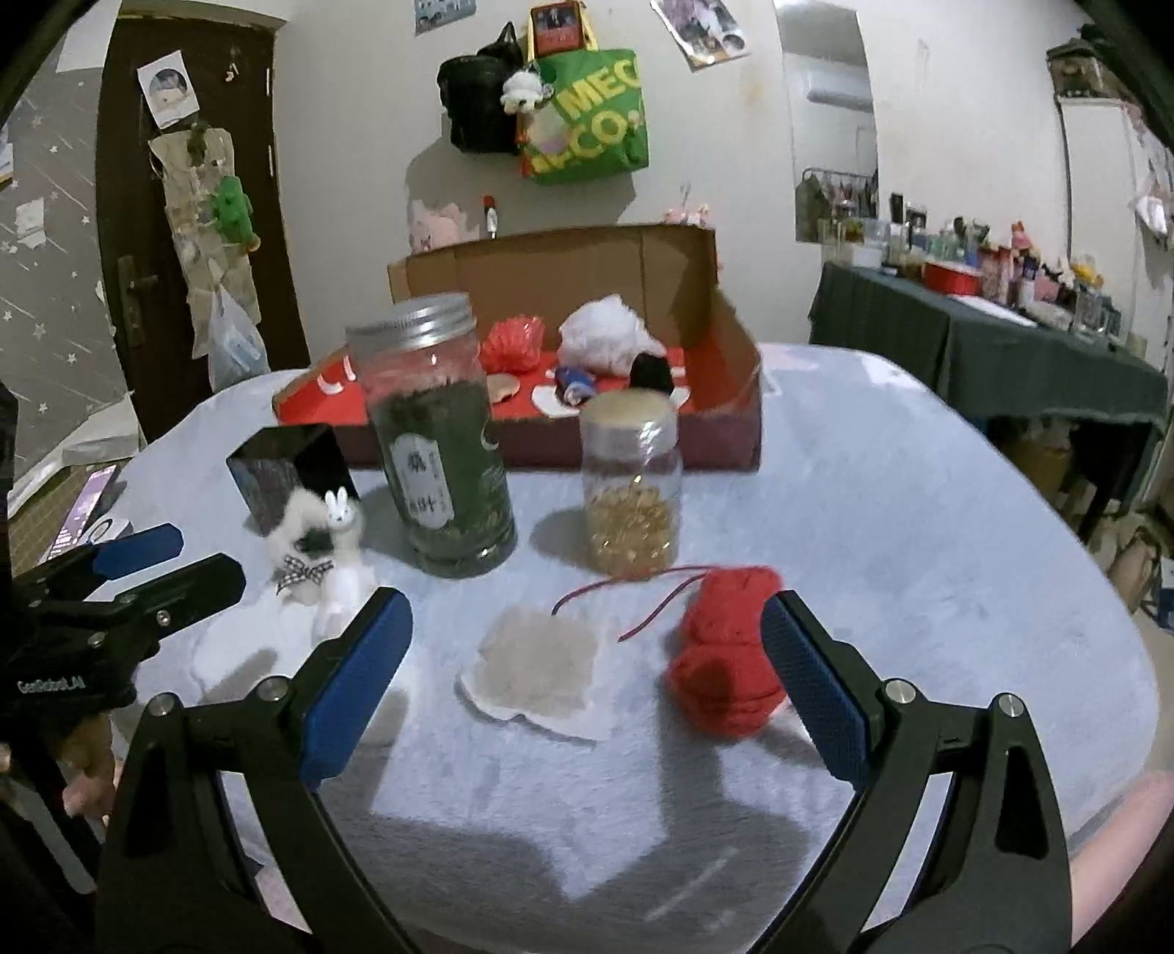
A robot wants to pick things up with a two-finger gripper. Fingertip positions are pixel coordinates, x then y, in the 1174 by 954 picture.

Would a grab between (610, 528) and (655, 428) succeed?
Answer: Yes

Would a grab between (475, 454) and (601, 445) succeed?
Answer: No

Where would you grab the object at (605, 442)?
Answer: [[560, 474], [703, 470]]

